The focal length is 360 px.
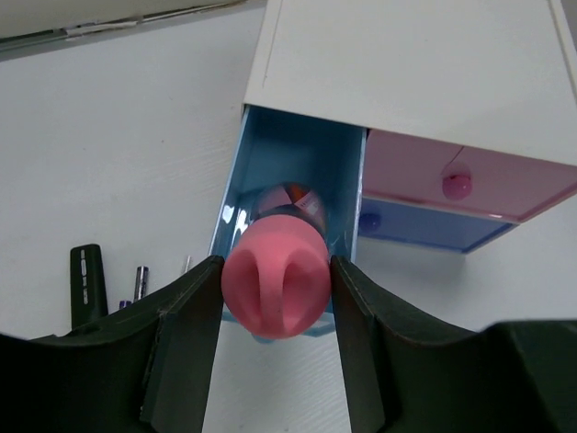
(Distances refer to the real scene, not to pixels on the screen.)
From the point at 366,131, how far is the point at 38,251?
11.62 inches

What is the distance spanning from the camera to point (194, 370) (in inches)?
4.03

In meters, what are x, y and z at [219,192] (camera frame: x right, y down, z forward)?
(-0.069, -0.024, 0.359)

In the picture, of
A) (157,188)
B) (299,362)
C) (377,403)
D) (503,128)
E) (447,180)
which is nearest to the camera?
(377,403)

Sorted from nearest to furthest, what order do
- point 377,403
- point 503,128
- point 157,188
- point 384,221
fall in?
point 377,403, point 503,128, point 384,221, point 157,188

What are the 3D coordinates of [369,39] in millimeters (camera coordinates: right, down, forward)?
(55, -120, 244)

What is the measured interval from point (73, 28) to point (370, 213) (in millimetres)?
425

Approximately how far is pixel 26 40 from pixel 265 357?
449 millimetres

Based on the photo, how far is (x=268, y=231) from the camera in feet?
0.430

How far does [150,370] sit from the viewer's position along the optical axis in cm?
7.2

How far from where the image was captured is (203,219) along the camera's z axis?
13.56 inches

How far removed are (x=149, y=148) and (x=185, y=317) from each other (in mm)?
316

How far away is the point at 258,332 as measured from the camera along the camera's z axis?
12.6 cm

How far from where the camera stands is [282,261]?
12.3cm

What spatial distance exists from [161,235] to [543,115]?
31.3cm

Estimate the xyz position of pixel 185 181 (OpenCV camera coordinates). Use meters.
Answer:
(-0.103, -0.035, 0.359)

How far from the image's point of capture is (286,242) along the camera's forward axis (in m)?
0.127

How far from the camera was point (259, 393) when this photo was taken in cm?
28.5

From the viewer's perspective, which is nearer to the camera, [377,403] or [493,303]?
[377,403]

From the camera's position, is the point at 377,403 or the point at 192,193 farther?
the point at 192,193

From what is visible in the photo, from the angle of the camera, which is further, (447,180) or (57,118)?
(57,118)

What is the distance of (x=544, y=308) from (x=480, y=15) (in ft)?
0.907

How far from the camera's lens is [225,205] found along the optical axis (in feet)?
0.624
